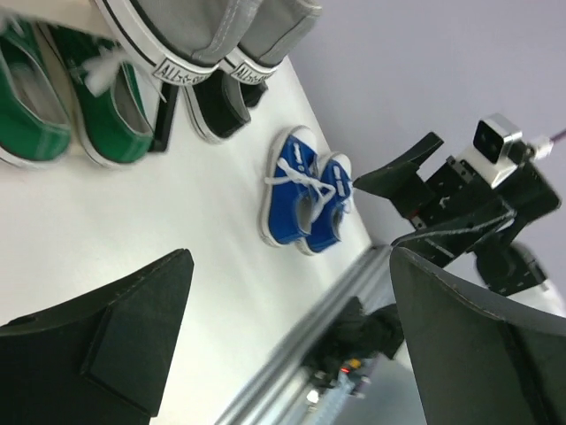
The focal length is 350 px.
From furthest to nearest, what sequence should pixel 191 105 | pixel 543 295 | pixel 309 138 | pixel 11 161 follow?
pixel 309 138
pixel 191 105
pixel 543 295
pixel 11 161

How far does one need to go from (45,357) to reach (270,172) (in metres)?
0.537

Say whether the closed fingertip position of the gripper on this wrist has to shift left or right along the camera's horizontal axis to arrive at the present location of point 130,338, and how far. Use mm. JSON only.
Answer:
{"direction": "left", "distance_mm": 44}

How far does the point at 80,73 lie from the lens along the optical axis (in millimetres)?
340

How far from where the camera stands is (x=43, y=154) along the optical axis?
1.003ft

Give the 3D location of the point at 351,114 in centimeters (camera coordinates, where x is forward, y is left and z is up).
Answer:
(77.9, -14.5, 22.2)

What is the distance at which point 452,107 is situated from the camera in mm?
662

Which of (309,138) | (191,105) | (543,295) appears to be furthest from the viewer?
(309,138)

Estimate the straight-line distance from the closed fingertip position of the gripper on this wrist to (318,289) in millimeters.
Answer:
496

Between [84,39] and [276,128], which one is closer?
[84,39]

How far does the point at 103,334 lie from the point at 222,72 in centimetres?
47.6

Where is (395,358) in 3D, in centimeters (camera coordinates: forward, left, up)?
(51.9, -16.4, -21.9)

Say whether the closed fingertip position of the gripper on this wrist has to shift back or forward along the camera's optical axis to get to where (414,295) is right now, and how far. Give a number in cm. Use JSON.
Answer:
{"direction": "back", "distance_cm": 2.9}

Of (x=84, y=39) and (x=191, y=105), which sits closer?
(x=84, y=39)

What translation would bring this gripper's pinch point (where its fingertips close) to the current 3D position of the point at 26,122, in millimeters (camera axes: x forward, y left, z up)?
(133, 216, 94)

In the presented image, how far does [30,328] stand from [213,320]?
41.3 cm

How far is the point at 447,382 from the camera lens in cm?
9.5

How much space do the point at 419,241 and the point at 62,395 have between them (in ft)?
1.117

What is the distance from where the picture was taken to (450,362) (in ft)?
0.306

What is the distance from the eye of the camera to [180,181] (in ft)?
1.563

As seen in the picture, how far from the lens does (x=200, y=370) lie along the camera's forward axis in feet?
1.405

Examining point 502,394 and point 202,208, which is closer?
point 502,394

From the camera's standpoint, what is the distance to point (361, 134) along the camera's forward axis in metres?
0.783

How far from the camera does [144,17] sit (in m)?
0.181

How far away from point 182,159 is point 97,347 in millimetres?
434

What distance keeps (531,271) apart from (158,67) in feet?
1.453

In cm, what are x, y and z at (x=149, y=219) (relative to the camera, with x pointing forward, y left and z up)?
(43.1, 17.2, -0.8)
